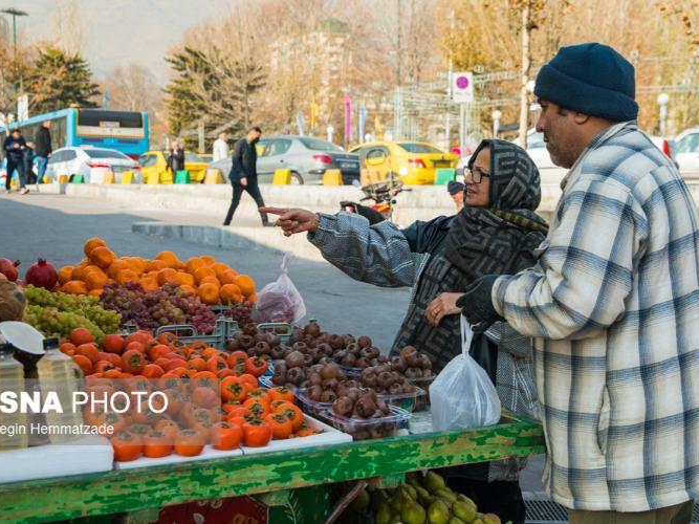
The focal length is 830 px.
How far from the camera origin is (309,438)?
7.69ft

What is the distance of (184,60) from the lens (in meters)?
53.3

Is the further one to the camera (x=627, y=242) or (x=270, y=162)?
(x=270, y=162)

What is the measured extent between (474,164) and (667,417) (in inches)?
48.3

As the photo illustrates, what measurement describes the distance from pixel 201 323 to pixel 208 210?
16.4 metres

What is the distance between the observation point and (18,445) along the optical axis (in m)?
2.00

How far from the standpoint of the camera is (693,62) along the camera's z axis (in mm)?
33039

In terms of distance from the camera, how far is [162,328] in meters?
3.74

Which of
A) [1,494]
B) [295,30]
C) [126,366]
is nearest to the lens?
[1,494]

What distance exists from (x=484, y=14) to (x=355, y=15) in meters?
18.1

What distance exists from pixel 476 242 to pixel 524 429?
76 cm

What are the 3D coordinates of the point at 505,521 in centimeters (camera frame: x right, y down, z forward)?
(59, 97, 314)

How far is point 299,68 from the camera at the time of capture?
143ft

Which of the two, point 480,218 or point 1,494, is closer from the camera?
point 1,494

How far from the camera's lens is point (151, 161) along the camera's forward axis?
107 feet

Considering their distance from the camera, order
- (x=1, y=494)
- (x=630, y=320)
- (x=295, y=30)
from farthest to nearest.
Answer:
(x=295, y=30)
(x=630, y=320)
(x=1, y=494)

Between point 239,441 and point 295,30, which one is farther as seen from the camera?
point 295,30

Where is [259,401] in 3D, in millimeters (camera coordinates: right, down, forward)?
(-268, 416, 2475)

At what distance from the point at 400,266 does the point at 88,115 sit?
3313 cm

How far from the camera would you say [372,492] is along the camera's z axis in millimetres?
2982

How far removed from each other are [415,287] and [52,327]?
143 centimetres

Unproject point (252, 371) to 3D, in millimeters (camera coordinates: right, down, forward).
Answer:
(-355, 399, 3039)

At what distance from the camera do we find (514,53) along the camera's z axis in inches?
1219
